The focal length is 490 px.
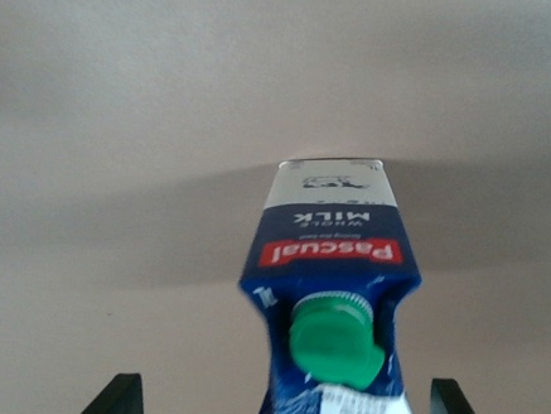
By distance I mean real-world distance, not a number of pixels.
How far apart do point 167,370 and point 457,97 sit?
325mm

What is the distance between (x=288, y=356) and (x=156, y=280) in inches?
9.37

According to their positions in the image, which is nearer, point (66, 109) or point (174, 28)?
point (174, 28)

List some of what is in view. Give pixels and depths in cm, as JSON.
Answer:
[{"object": "milk", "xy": [329, 292], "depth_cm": 18.1}]

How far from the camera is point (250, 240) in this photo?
0.382 metres

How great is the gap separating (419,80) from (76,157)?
0.831 feet

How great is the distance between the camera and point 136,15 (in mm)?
336

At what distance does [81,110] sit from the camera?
36.1cm

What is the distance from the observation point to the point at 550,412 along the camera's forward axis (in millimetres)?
410

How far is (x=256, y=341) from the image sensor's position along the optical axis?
16.21 inches

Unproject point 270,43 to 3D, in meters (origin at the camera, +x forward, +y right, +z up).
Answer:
(0.333, -0.003, 0.110)

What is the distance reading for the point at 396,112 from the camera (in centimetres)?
33.9

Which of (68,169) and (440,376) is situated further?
(440,376)

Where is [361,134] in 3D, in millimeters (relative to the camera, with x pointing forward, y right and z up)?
(347, 61, 52)

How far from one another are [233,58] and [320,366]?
0.231 metres

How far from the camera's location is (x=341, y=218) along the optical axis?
23.1 cm

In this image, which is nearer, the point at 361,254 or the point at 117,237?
the point at 361,254

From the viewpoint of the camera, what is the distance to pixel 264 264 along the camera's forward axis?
0.197m
